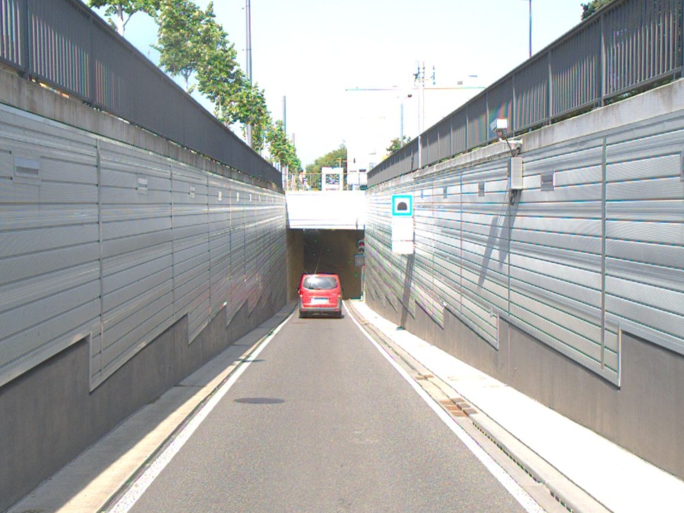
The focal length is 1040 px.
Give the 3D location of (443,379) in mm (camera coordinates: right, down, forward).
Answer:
(1583, 1836, 16213)

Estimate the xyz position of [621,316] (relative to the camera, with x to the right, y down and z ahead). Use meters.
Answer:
(2.61, 0.53, 9.72)

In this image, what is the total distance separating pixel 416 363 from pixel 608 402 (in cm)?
967

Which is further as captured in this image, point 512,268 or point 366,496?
point 512,268

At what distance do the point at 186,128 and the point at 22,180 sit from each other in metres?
11.2

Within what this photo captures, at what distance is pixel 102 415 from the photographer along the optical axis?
9.82 m

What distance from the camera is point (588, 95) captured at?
11.6 m

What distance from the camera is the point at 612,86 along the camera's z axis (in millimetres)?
10723

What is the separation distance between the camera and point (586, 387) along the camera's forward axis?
36.2 ft

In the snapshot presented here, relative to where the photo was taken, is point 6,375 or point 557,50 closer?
point 6,375

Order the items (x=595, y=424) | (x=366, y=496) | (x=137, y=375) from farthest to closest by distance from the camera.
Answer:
(x=137, y=375) > (x=595, y=424) > (x=366, y=496)

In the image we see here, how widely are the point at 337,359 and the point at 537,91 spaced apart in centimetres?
815

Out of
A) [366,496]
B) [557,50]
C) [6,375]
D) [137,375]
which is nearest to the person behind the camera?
[6,375]

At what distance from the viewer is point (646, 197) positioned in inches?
353

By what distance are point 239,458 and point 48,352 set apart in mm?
2130

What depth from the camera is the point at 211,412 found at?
1246 cm

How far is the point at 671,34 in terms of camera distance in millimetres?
8914

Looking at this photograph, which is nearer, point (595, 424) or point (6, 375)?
point (6, 375)

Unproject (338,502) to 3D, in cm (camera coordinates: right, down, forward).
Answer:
(-3, 165, 727)

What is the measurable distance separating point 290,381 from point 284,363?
3525mm

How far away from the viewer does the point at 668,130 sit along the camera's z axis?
8356mm

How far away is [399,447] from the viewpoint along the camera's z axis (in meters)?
9.92

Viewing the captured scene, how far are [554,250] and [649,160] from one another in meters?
3.62
